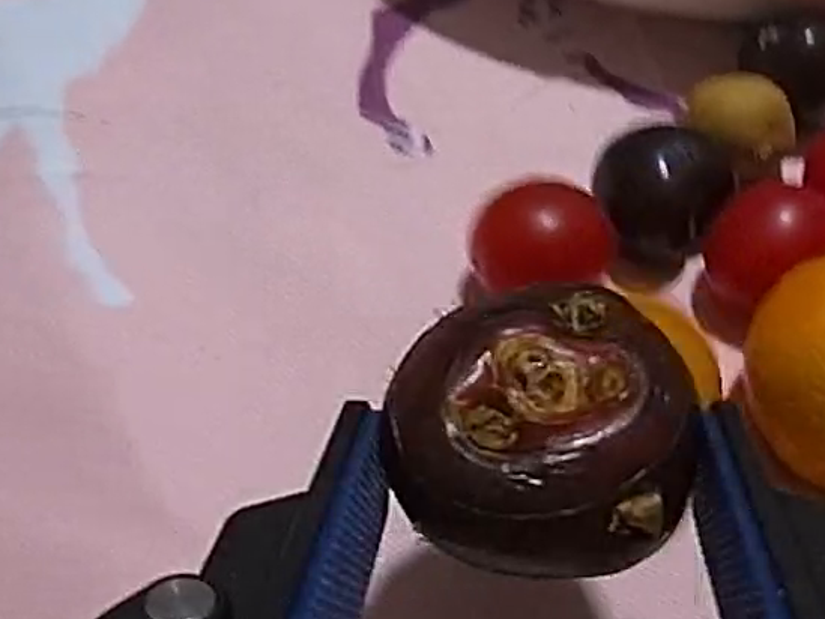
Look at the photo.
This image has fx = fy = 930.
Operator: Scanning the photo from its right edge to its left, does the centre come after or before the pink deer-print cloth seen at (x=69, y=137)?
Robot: before
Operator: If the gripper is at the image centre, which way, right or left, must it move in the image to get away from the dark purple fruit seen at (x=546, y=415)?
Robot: left
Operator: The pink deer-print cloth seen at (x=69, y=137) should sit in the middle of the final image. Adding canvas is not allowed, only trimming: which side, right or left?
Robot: right
